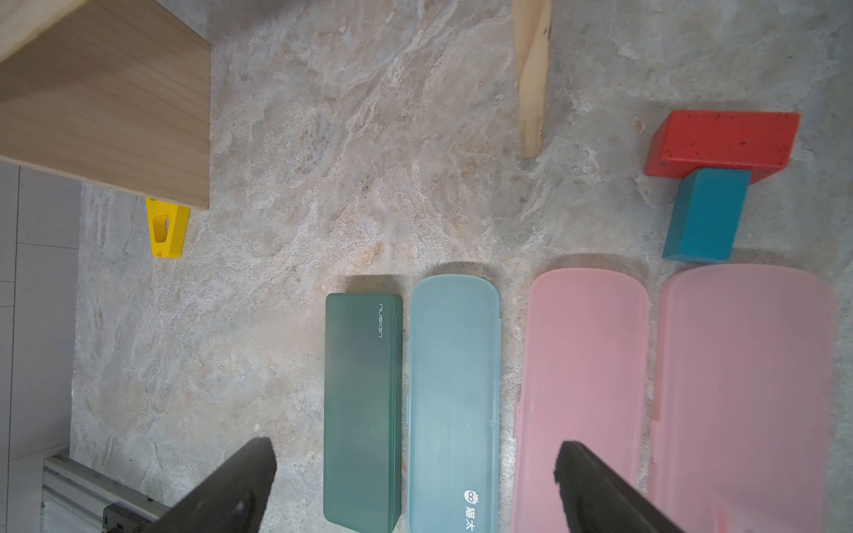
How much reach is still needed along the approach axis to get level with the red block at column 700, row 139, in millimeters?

133mm

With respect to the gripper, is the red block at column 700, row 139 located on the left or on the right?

right

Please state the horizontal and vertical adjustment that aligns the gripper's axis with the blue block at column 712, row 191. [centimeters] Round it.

right: 18cm, up: 5cm

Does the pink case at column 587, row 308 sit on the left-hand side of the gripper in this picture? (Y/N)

N

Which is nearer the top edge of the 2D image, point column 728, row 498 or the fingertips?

the fingertips

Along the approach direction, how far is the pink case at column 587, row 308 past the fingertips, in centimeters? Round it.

12cm

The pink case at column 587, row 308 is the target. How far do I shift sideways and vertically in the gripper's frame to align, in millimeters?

right: 125mm, down: 27mm

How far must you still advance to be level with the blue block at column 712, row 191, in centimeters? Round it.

12cm

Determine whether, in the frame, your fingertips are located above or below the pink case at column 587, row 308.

below

